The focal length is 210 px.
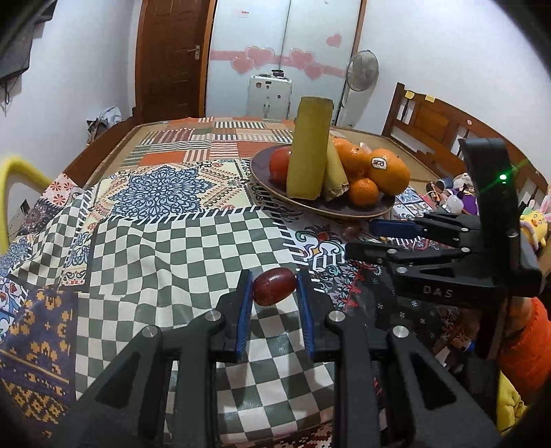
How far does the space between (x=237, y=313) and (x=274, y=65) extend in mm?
2231

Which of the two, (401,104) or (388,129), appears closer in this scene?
(401,104)

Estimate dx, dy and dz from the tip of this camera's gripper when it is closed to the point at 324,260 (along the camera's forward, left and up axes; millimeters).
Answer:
(52, -43, 1)

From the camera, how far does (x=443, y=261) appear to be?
116mm

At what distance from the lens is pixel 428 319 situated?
0.136 meters

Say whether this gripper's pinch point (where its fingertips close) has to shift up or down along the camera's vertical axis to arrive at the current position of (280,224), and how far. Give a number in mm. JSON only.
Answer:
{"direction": "up", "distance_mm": 33}

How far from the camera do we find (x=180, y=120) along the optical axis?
42.59 inches

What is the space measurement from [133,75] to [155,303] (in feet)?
9.558

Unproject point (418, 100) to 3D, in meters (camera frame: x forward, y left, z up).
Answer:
(1.129, -1.074, 0.919)

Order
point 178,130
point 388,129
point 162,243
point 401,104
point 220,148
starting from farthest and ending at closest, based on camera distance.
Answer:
1. point 388,129
2. point 401,104
3. point 178,130
4. point 220,148
5. point 162,243

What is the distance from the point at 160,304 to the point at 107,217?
130 mm

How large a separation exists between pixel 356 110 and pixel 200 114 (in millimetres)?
1605

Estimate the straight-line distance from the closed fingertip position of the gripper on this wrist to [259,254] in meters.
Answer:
0.053

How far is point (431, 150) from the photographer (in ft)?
3.745

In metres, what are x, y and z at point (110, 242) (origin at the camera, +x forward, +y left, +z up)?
(0.156, 0.158, -0.019)

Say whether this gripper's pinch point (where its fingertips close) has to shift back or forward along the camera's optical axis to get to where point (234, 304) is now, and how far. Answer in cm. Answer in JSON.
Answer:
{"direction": "back", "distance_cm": 4.3}

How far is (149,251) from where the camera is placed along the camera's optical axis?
6.10 inches

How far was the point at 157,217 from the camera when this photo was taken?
20.0cm

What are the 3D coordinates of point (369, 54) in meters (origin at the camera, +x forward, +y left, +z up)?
(1.278, -0.816, 1.475)

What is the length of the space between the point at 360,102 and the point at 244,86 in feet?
3.887

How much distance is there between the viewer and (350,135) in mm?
1293

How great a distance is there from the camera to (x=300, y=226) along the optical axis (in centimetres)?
21.6

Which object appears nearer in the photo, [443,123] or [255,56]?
[443,123]

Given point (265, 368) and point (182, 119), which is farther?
point (182, 119)

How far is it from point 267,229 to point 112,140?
98.0 cm

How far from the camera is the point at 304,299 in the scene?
96 millimetres

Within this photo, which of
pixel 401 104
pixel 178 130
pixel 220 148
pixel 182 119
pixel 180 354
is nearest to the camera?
pixel 180 354
